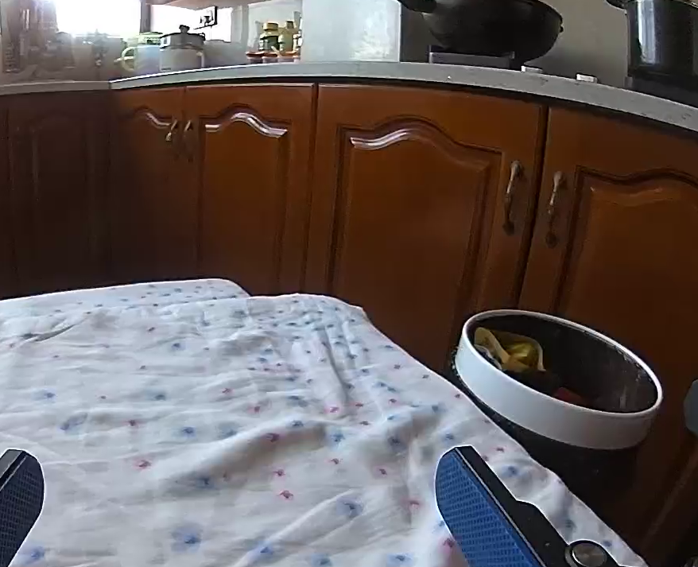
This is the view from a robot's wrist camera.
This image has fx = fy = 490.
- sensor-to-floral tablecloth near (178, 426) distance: 29 cm
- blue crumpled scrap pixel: not in view
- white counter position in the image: (338, 73)
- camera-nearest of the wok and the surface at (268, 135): the wok
